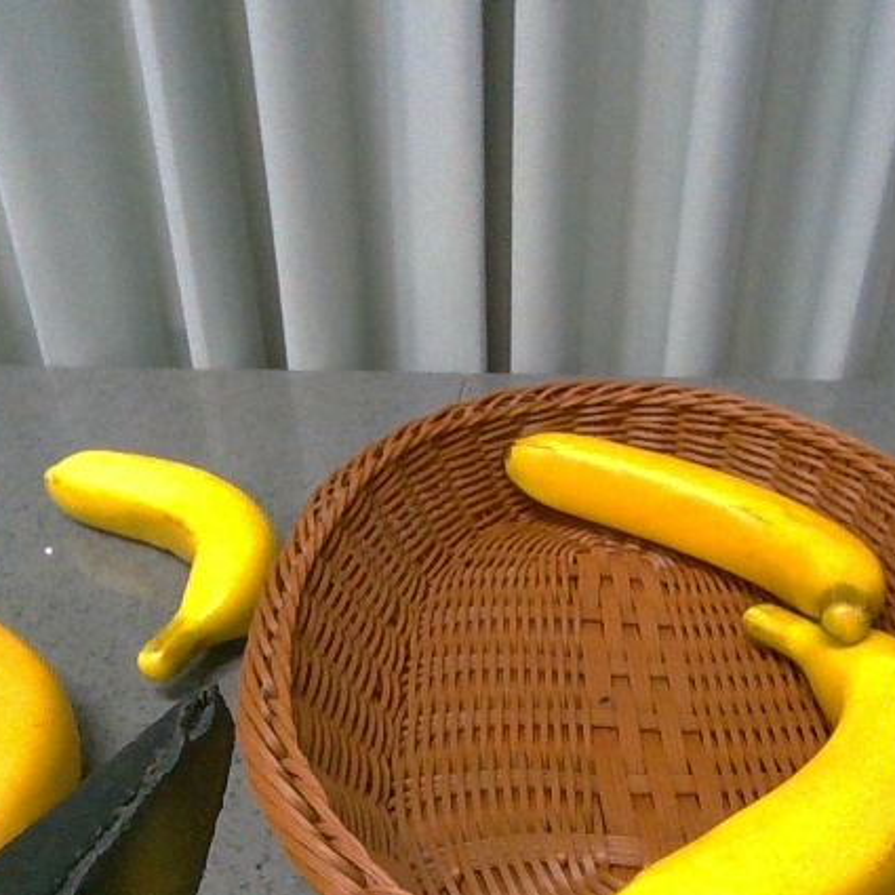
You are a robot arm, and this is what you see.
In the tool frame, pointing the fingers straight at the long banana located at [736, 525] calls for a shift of 10.1 cm right and 11.2 cm down.
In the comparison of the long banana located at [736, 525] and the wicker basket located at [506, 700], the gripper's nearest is the wicker basket.
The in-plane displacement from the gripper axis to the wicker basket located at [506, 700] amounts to 0.3 cm right and 15.0 cm down.
